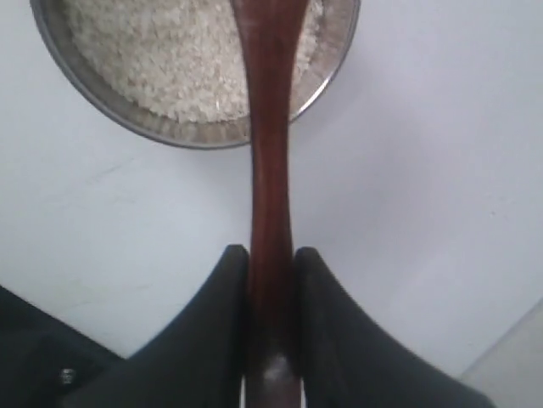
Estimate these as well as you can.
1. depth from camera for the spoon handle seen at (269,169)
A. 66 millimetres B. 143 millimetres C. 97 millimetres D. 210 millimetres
C.
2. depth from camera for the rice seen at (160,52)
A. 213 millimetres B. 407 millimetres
A.
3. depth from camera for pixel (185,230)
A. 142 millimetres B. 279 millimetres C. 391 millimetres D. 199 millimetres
B.
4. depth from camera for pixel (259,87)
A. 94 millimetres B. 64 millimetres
A.
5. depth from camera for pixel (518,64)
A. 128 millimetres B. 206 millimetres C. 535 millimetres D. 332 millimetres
D.
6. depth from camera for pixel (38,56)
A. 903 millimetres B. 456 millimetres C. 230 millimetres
C.
